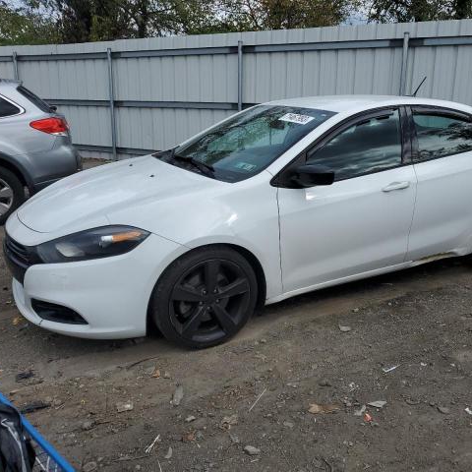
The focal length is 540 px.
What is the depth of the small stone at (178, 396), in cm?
305.3
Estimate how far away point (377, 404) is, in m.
2.990
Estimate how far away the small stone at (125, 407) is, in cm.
296.5
